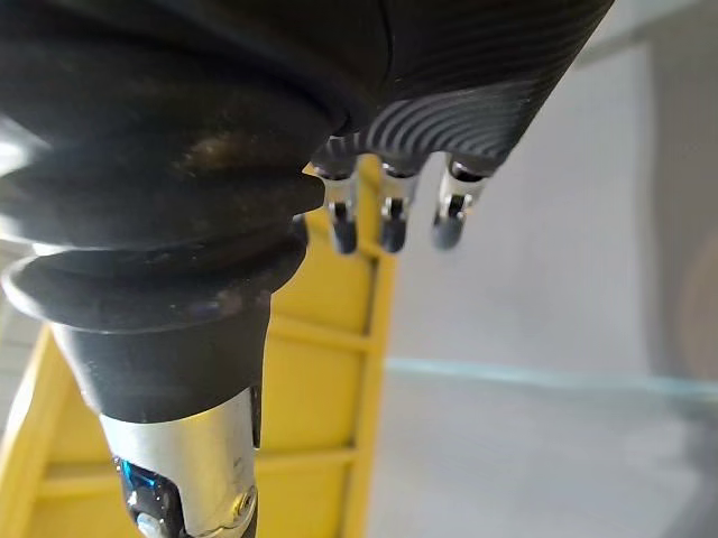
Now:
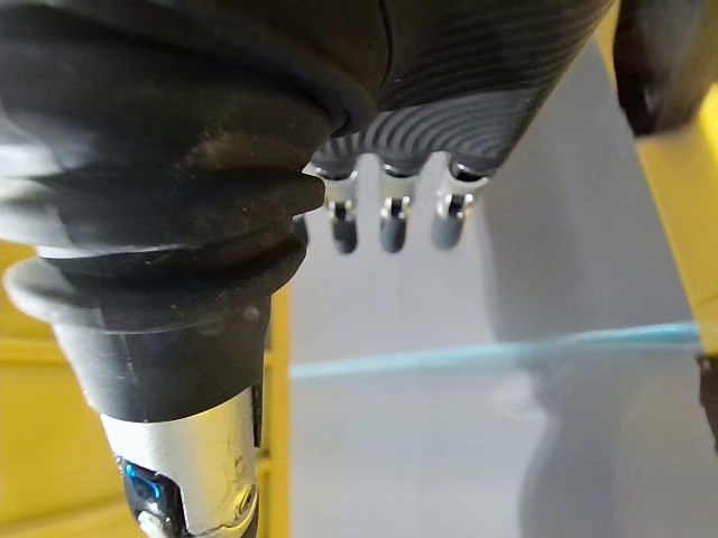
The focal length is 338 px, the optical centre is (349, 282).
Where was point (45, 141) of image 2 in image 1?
on the gripper
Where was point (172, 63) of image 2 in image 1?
on the gripper
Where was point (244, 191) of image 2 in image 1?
on the gripper
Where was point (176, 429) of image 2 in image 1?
on the gripper
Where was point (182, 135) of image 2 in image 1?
on the gripper
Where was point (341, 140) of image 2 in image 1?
on the gripper
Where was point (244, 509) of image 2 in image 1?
on the gripper
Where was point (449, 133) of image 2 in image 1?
on the gripper
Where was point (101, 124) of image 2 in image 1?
on the gripper
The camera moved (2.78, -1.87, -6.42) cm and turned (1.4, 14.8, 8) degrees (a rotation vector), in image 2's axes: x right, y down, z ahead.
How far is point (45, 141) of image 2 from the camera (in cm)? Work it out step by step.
Match in image 1: it moves with the camera, so can't triangulate
Estimated depth ≈ 4.1 cm
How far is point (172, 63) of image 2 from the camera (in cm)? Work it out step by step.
Match in image 1: it moves with the camera, so can't triangulate
Estimated depth ≈ 4.4 cm
